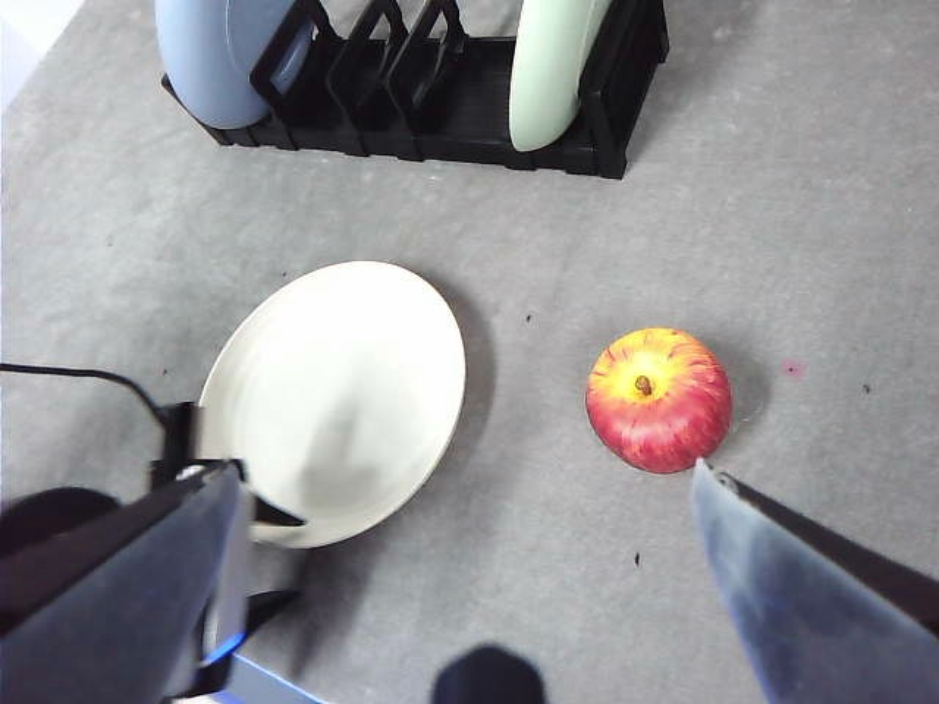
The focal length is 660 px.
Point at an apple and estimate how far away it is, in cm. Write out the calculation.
Location: (660, 404)
Opposite edges: (607, 347), (712, 452)
Size in the image = √((712 − 607)² + (452 − 347)²) = 148 px
True size ≈ 7.2 cm
Depth = focal length × true size / size in the image = 660 × 7.2 / 148 = 32.1 cm
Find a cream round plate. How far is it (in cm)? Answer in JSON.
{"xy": [333, 389], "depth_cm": 46.6}
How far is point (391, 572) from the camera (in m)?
0.394
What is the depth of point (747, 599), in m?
0.113
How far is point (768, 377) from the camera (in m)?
0.366
